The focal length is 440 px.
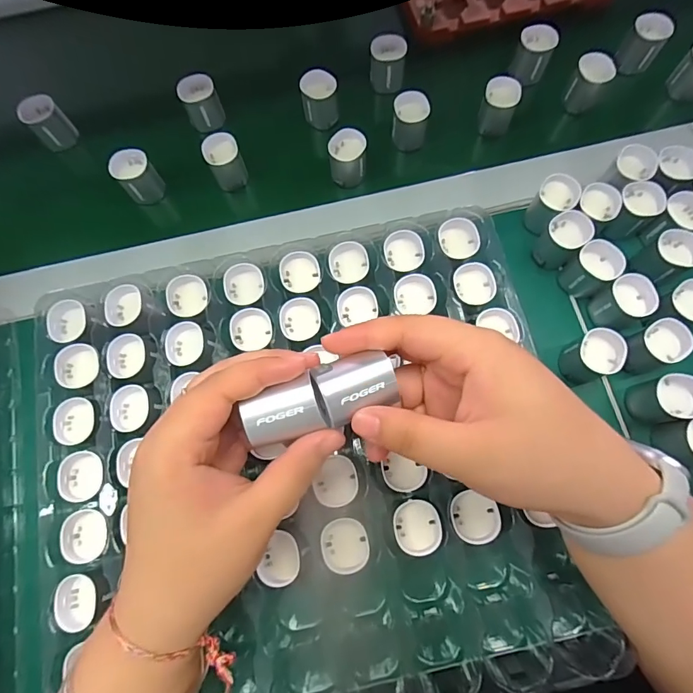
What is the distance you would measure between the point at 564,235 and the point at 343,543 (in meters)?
0.26

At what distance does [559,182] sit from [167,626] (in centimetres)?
36.3

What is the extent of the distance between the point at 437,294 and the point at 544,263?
108 mm

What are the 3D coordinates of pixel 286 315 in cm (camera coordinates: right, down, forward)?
(-4.2, -2.2, 30.6)

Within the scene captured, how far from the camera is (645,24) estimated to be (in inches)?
14.80

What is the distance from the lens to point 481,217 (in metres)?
0.31

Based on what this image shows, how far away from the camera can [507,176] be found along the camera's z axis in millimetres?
353

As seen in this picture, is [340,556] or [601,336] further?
[601,336]

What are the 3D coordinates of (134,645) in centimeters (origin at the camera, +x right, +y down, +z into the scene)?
(-9.1, 12.8, 18.8)

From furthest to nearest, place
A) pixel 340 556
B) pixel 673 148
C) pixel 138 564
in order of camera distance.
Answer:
pixel 673 148 → pixel 340 556 → pixel 138 564

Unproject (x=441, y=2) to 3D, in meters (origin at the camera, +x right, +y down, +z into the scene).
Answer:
(0.089, -0.322, 0.410)

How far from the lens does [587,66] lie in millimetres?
360

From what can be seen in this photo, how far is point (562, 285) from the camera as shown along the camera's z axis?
0.34 m

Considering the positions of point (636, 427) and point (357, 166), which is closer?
point (636, 427)

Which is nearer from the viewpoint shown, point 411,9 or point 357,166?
point 357,166

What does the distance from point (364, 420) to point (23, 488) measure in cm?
27.8

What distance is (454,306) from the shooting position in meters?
0.30

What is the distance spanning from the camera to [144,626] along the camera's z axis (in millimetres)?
187

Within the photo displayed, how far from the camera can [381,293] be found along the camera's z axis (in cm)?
30.1

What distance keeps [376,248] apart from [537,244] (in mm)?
134

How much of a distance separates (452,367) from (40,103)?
16.48 inches

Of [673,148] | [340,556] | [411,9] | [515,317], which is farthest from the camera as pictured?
[411,9]

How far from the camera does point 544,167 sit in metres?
0.35
